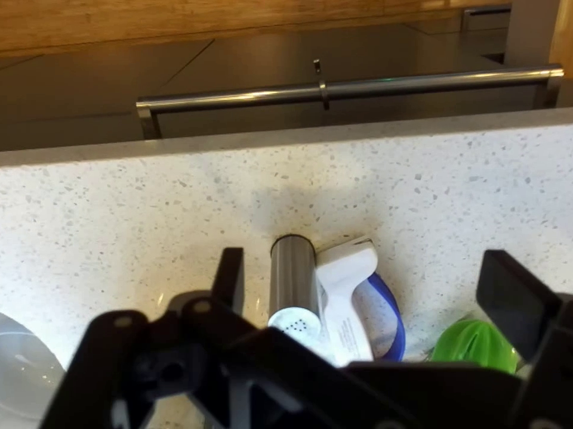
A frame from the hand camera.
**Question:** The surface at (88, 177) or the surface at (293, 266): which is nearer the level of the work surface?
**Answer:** surface at (88, 177)

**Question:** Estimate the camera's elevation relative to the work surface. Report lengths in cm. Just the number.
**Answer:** 28

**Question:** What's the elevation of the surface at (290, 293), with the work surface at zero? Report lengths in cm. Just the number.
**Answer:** 6

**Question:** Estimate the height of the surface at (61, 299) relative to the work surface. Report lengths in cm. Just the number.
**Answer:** 0

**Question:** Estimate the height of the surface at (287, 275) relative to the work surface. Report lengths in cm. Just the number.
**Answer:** 4

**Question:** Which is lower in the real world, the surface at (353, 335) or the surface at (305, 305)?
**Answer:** surface at (353, 335)

